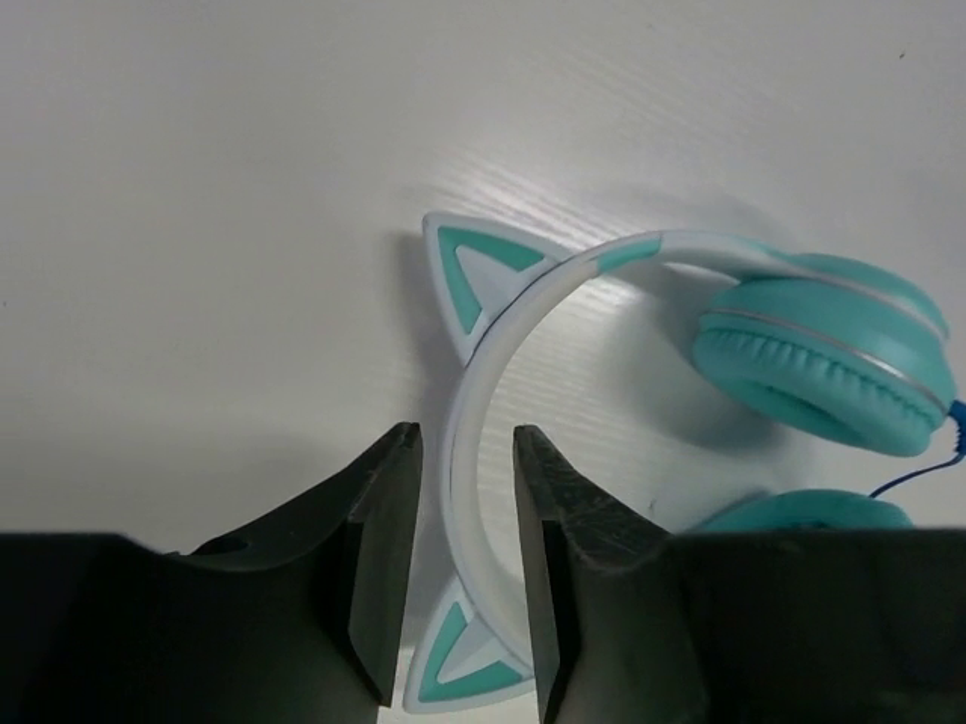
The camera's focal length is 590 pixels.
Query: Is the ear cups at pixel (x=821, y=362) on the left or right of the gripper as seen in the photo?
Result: right
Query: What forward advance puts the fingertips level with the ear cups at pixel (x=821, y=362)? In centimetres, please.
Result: 3.6
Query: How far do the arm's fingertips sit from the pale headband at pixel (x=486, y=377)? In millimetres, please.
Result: 36
